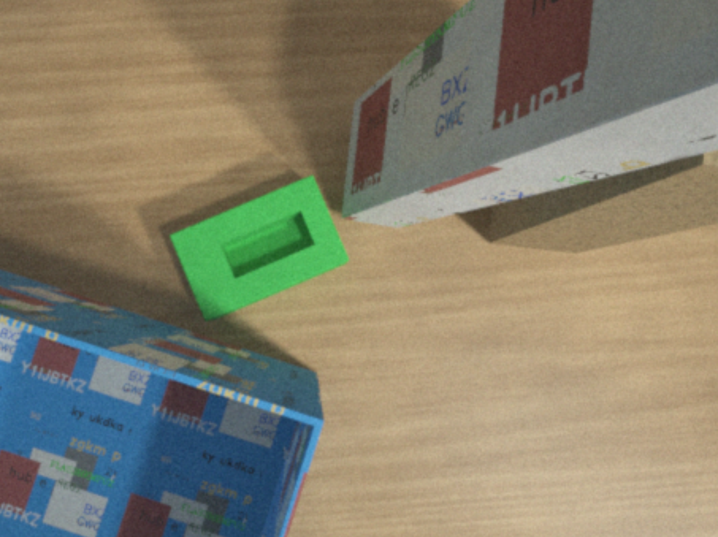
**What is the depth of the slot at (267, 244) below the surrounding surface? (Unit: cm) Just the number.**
1.4

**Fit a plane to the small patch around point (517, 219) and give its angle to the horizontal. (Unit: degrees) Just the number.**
90

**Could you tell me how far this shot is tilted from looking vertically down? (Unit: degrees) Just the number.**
6

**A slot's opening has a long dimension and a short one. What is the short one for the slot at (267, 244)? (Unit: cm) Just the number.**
1.6

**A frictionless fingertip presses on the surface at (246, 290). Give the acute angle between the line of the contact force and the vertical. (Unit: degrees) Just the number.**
1

